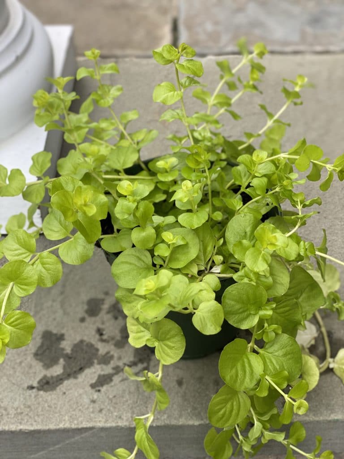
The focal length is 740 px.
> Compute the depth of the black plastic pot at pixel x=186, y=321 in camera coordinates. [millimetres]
439
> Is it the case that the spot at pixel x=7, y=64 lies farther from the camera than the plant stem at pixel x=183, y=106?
yep
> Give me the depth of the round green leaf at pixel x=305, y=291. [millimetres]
415
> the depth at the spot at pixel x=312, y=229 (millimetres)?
446
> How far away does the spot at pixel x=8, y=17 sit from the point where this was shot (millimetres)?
562
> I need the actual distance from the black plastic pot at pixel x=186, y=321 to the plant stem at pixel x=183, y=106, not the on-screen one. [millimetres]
125
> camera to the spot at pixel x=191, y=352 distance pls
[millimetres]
484
